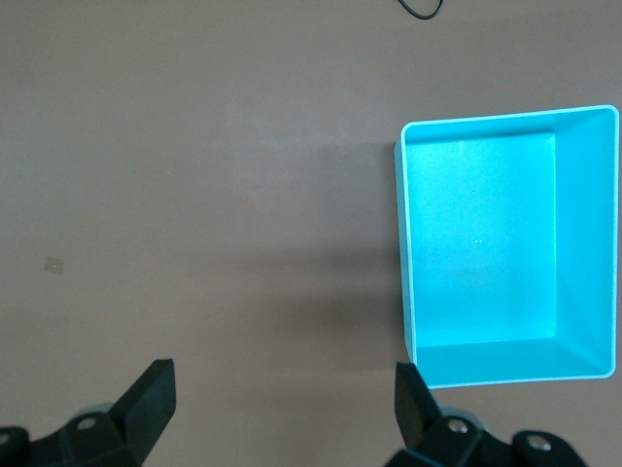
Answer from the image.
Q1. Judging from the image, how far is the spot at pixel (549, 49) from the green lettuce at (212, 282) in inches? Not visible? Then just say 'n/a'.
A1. n/a

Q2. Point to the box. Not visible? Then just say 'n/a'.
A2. (481, 243)

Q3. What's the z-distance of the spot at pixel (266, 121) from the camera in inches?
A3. 20.8 inches

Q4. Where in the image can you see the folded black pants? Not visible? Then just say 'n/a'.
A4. n/a

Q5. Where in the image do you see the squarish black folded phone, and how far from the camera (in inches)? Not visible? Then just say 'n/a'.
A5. n/a

